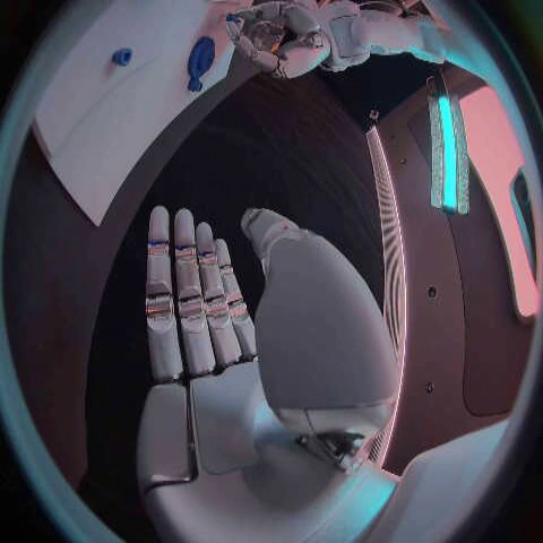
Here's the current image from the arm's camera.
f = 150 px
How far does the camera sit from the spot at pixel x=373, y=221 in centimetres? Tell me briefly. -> Approximately 136 cm.
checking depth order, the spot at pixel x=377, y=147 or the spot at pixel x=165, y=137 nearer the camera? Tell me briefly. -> It's the spot at pixel x=165, y=137.
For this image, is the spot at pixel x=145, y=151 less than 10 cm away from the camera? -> no
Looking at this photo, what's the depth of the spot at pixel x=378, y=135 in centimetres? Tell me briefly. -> About 170 cm.
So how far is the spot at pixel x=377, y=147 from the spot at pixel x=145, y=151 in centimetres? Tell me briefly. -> Around 277 cm, point to point.
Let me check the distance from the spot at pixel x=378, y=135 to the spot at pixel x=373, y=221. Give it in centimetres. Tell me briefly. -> ~152 cm
